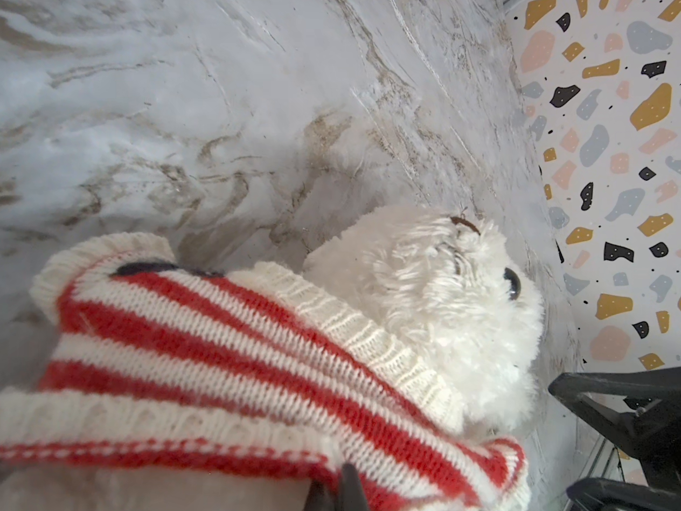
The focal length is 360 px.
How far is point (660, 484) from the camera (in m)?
0.199
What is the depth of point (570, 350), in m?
0.548
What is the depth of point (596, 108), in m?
0.604
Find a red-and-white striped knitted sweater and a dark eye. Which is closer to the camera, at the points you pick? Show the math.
Red-and-white striped knitted sweater: pixel (238, 375), depth ≈ 9.6 cm
Dark eye: pixel (511, 276), depth ≈ 15.9 cm
Depths: 9.6 < 15.9
Closer: red-and-white striped knitted sweater
